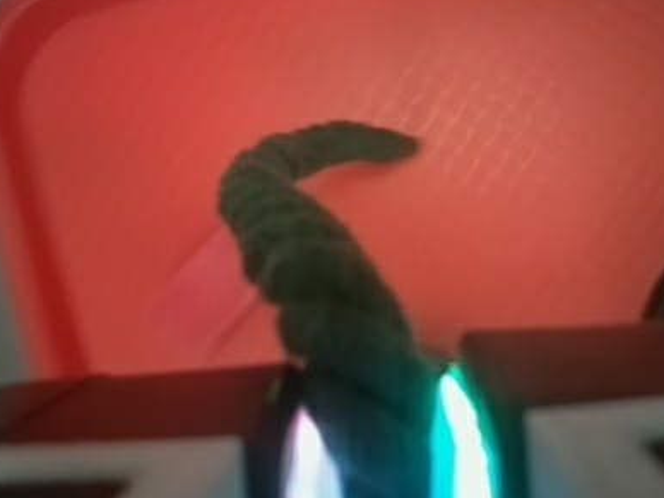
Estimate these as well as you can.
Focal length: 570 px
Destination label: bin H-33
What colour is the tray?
Red
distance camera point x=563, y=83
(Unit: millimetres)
214mm
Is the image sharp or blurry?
Blurry
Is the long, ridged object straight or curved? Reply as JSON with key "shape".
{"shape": "curved"}
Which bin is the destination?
H-33
